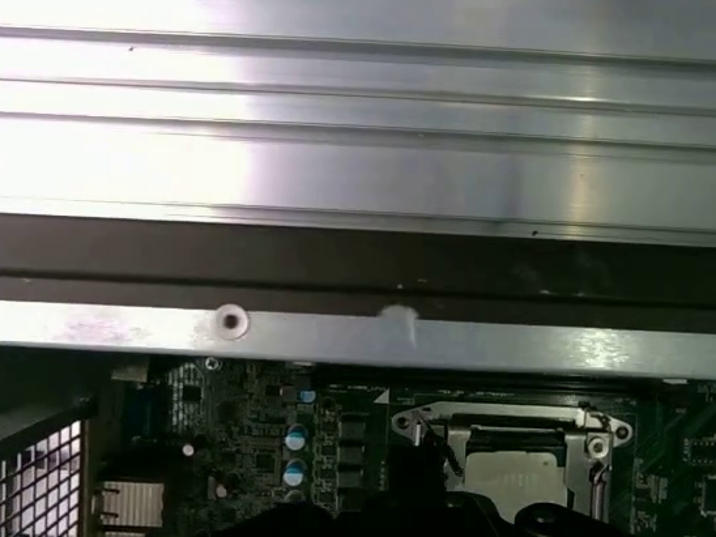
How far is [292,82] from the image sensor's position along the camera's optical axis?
23.7 centimetres

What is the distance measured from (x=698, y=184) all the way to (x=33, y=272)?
26.5 cm

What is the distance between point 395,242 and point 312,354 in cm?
1.9

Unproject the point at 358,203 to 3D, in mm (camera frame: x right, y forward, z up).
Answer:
(1, 241, 30)

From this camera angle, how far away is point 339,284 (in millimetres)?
70

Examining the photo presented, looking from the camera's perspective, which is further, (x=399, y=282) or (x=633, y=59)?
(x=633, y=59)

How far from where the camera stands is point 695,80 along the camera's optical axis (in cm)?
22.8

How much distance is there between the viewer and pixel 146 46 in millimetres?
240

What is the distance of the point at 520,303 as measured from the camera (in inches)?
2.76

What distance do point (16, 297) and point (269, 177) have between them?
0.573 ft

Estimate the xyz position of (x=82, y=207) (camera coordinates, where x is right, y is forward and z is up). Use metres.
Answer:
(-0.127, 0.242, 0.028)

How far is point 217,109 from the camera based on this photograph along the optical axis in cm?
24.0

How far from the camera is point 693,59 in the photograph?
0.741 feet

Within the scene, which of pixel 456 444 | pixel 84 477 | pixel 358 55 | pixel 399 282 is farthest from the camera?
pixel 358 55

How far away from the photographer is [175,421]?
8.92 inches

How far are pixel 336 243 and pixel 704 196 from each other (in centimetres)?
23.6

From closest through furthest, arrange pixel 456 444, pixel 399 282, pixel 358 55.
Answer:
pixel 399 282, pixel 456 444, pixel 358 55

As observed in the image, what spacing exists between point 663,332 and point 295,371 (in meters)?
0.169

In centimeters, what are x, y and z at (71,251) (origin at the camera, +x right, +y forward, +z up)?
(-3.9, 7.2, 0.2)

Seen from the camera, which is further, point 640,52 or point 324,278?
point 640,52

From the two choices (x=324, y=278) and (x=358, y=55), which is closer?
(x=324, y=278)

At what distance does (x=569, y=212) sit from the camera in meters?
0.239

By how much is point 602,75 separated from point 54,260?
0.238 meters
